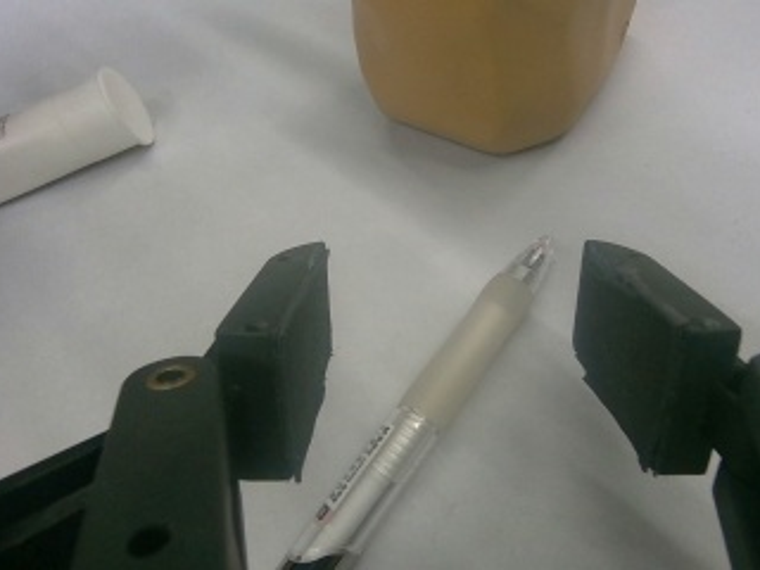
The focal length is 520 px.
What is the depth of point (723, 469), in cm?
7.0
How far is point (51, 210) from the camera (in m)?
0.176
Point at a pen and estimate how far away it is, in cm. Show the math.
Pixel: (438, 393)
Opposite edges: (404, 397), (448, 429)
Apparent size = √((448 - 404)² + (429 - 397)²) = 54 px
Physical size ≈ 1.2 cm
Distance = focal length · physical size / apparent size = 520 · 1.2 / 54 = 11.6 cm
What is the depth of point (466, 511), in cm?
10.7
